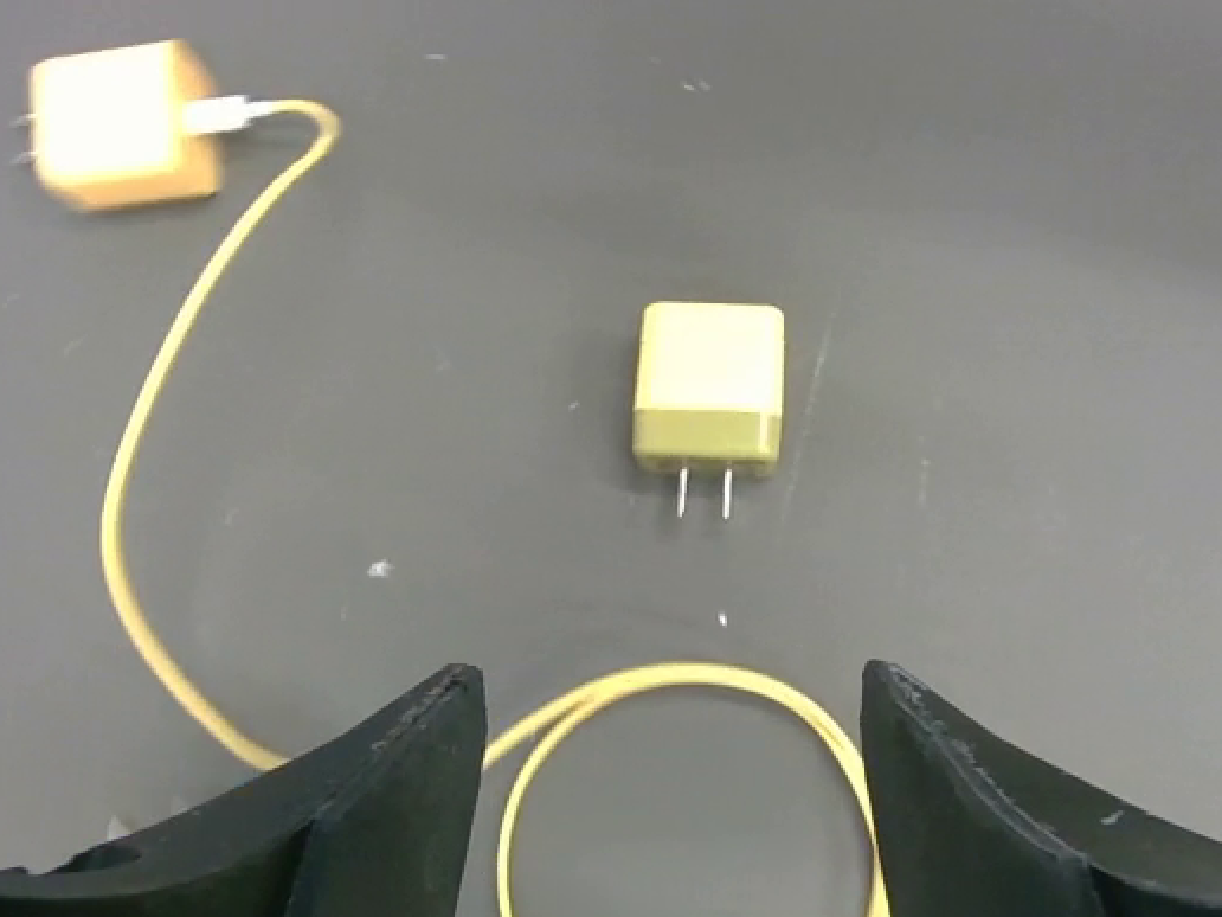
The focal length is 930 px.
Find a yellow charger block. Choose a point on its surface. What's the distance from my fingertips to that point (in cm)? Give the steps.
Where the fingertips would meet: pixel (669, 689), depth: about 14.9 cm
Yellow charger block: pixel (112, 143), depth: about 27.7 cm
Forward = object depth - fingertip depth = 27.7 - 14.9 = 12.8 cm
Right of the fingertips: about -16.8 cm
Down from the fingertips: about -14.8 cm
Total distance = sqrt(forward^2 + right^2 + down^2) = sqrt(12.8^2 + (-16.8)^2 + (-14.8)^2) = 25.8 cm
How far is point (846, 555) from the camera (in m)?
0.276
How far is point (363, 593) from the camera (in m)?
0.285
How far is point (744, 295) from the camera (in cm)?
28.6
